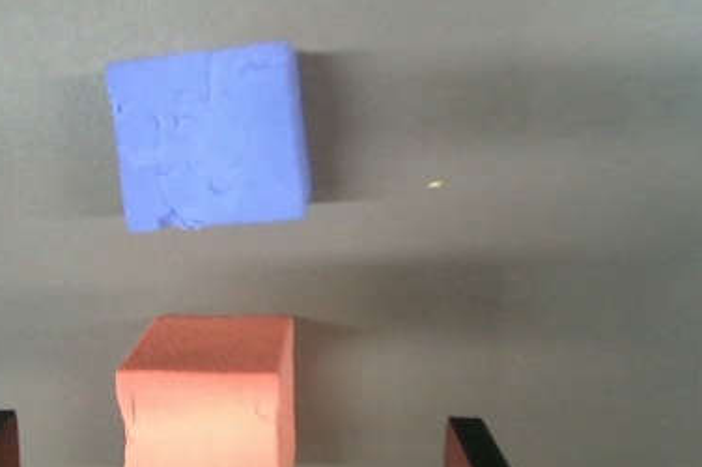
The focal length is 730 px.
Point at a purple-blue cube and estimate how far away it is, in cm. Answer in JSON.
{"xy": [208, 137], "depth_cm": 23.8}
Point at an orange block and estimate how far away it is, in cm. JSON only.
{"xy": [208, 447], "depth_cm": 25.5}
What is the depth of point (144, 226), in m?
0.245
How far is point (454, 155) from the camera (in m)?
0.290
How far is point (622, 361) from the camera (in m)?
0.297
